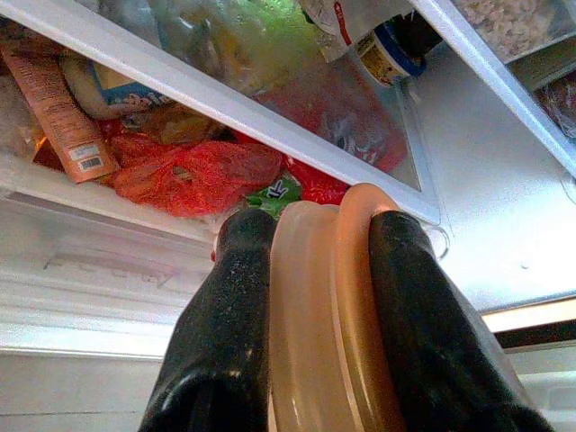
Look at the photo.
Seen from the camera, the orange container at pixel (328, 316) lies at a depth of 2.9 in.
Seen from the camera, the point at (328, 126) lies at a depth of 18.4 in.
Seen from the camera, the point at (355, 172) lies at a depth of 15.6 in.
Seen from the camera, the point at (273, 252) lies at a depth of 3.5 in.
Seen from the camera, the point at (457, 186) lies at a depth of 18.2 in.
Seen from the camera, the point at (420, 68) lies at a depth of 20.7 in.
